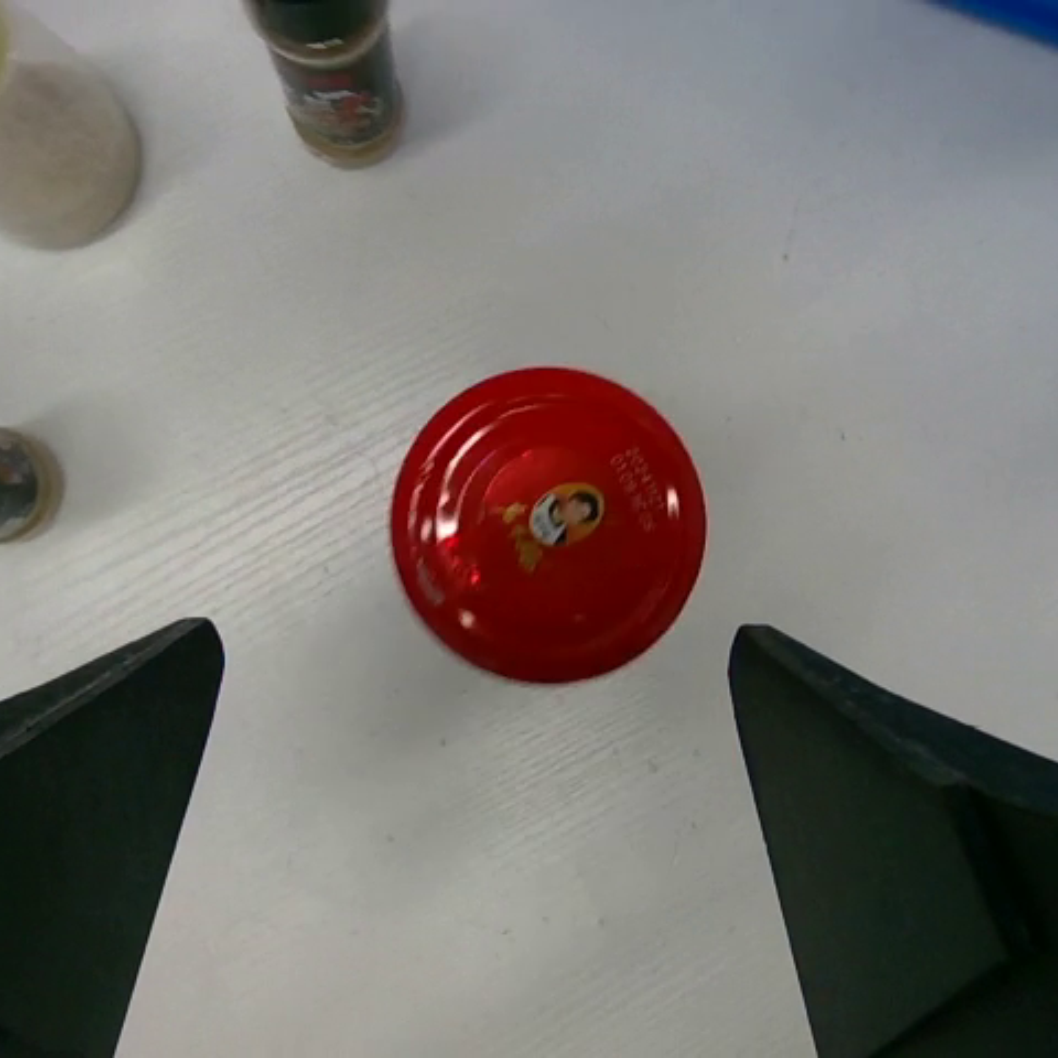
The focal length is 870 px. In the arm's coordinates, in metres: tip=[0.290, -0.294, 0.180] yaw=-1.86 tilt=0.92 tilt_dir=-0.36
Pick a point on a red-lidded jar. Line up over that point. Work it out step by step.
Red-lidded jar: at (547, 523)
Spot straight below the gripper: (467, 632)
Offset right in the image ≈ 0.016 m
Offset up in the image ≈ 0.023 m
Image right, in the arm's axes = (cos(yaw), sin(yaw)) = (cos(-1.86), sin(-1.86)) = (-0.285, -0.958)
Image up, in the arm's axes = (-sin(yaw), cos(yaw)) = (0.958, -0.285)
Move = offset right × image right + offset up × image up = 0.016 × (-0.285, -0.958) + 0.023 × (0.958, -0.285) = (0.017, -0.022) m
Goal = tip + move = (0.290, -0.294) + (0.017, -0.022) = (0.307, -0.316) m
Distance to move = √(0.017² + (-0.022)²) = 0.028 m
Lined up already (within 0.02 m)? 0.028 ≥ 0.02, so no
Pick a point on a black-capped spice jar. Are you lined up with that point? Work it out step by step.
Black-capped spice jar: at (331, 49)
Spot straight below the gripper: (467, 632)
Offset right in the image ≈ -0.034 m
Offset up in the image ≈ 0.149 m
Image right, in the arm's axes = (cos(yaw), sin(yaw)) = (cos(-1.86), sin(-1.86)) = (-0.285, -0.958)
Image up, in the arm's axes = (-sin(yaw), cos(yaw)) = (0.958, -0.285)
Move = offset right × image right + offset up × image up = -0.034 × (-0.285, -0.958) + 0.149 × (0.958, -0.285) = (0.152, -0.010) m
Goal = tip + move = (0.290, -0.294) + (0.152, -0.010) = (0.442, -0.304) m
Distance to move = √(0.152² + (-0.010)²) = 0.152 m
Lined up (within 0.02 m)? 0.152 ≥ 0.02, so no
